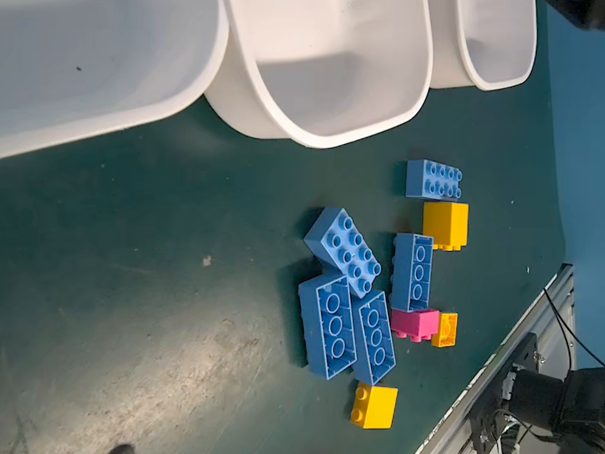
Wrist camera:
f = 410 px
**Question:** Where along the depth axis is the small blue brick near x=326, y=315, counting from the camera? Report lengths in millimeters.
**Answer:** Approximately 293 mm.

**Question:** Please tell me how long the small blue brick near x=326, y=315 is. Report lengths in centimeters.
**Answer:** Approximately 6.9 cm.

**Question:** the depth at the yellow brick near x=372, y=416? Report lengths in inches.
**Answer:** Approximately 13.5 in.

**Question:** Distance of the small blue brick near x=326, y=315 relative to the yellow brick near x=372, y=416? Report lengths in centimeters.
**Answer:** Approximately 10.7 cm.

